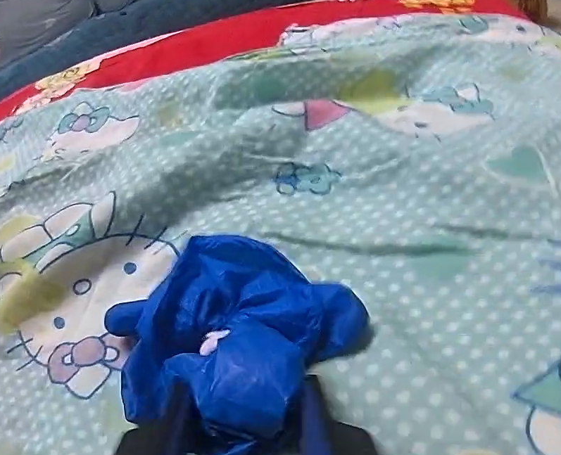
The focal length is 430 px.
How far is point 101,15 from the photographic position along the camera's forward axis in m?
1.94

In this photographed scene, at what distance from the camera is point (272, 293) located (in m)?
0.13

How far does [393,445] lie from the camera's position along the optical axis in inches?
4.13

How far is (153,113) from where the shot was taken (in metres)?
0.28

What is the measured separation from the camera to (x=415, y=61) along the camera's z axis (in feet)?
0.81

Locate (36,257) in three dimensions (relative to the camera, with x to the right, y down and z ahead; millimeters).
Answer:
(-123, 12, 195)

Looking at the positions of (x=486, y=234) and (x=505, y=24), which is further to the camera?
(x=505, y=24)

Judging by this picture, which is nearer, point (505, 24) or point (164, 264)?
point (164, 264)

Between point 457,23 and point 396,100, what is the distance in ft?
0.49

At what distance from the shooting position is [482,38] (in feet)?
0.92

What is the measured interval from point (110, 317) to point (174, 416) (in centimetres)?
6.3

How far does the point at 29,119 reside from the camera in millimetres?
357

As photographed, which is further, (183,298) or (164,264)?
(164,264)

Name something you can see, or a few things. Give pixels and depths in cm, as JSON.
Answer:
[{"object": "crumpled blue plastic glove", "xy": [240, 338], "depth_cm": 11.8}]

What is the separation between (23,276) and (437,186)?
7.57 inches

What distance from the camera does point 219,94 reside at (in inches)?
9.89

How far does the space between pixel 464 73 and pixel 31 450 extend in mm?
294

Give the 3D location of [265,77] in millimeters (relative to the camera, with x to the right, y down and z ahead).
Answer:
(-8, -89, 245)
